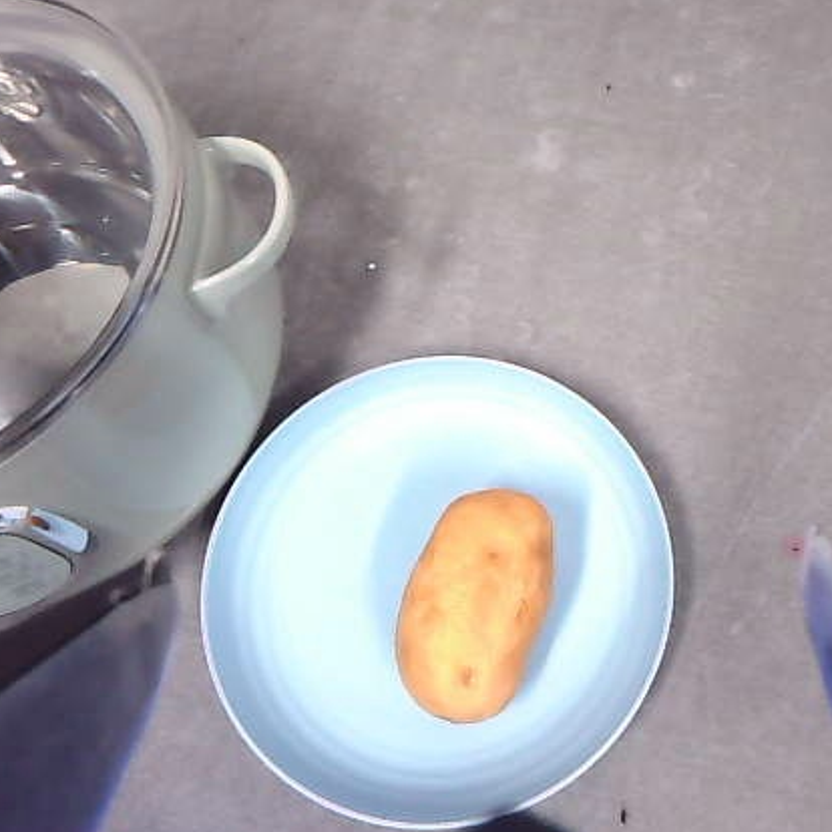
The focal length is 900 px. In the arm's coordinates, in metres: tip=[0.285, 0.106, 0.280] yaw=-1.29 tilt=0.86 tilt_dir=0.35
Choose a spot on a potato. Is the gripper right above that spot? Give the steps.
Potato: at (475, 599)
Spot straight below the gripper: (541, 769)
Gap right in the picture ≈ -0.024 m
Gap up in the picture ≈ 0.055 m
Picture right, in the arm's axes = (cos(yaw), sin(yaw)) = (cos(-1.29), sin(-1.29)) = (0.277, -0.961)
Picture up, in the arm's axes = (-sin(yaw), cos(yaw)) = (0.961, 0.277)
Move = gap right * picture right + gap up * picture up = -0.024 * (0.277, -0.961) + 0.055 * (0.961, 0.277) = (0.046, 0.038) m
Goal = tip + move = (0.285, 0.106) + (0.046, 0.038) = (0.331, 0.144) m
Length of the move = sqrt(0.046^2 + 0.038^2) = 0.060 m
Lined up (within 0.02 m)? 0.060 >= 0.02, so no
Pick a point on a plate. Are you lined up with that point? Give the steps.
Plate: at (328, 517)
Spot straight below the gripper: (541, 769)
Gap right in the picture ≈ -0.097 m
Gap up in the picture ≈ 0.107 m
Picture right, in the arm's axes = (cos(yaw), sin(yaw)) = (cos(-1.29), sin(-1.29)) = (0.277, -0.961)
Picture up, in the arm's axes = (-sin(yaw), cos(yaw)) = (0.961, 0.277)
Move = gap right * picture right + gap up * picture up = -0.097 * (0.277, -0.961) + 0.107 * (0.961, 0.277) = (0.076, 0.123) m
Goal = tip + move = (0.285, 0.106) + (0.076, 0.123) = (0.361, 0.229) m
Length of the move = sqrt(0.076^2 + 0.123^2) = 0.145 m
Lined up (within 0.02 m)? 0.145 >= 0.02, so no
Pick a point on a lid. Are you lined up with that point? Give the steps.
Lid: at (11, 165)
Spot straight below the gripper: (541, 769)
Gap right in the picture ≈ -0.245 m
Gap up in the picture ≈ 0.255 m
Picture right, in the arm's axes = (cos(yaw), sin(yaw)) = (cos(-1.29), sin(-1.29)) = (0.277, -0.961)
Picture up, in the arm's axes = (-sin(yaw), cos(yaw)) = (0.961, 0.277)
Move = gap right * picture right + gap up * picture up = -0.245 * (0.277, -0.961) + 0.255 * (0.961, 0.277) = (0.177, 0.306) m
Goal = tip + move = (0.285, 0.106) + (0.177, 0.306) = (0.462, 0.412) m
Length of the move = sqrt(0.177^2 + 0.306^2) = 0.354 m
Lined up (within 0.02 m)? 0.354 >= 0.02, so no
